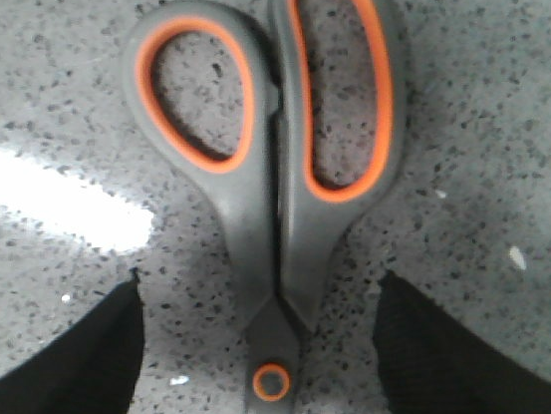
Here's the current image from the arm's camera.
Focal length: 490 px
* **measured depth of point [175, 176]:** 142 mm.
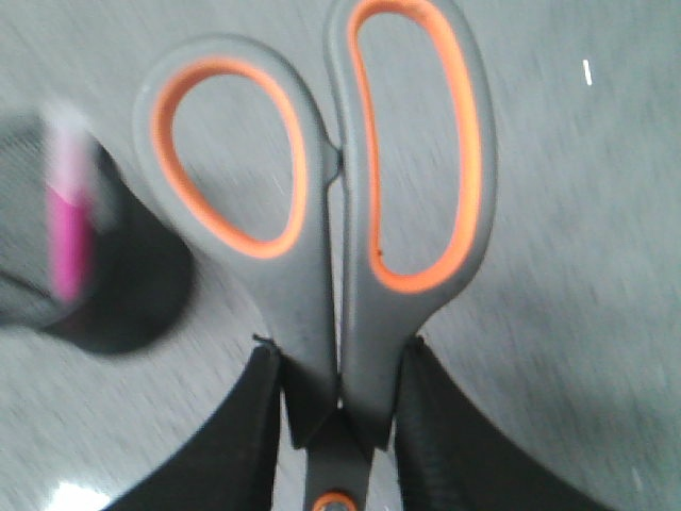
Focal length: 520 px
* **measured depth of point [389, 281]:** 119 mm.
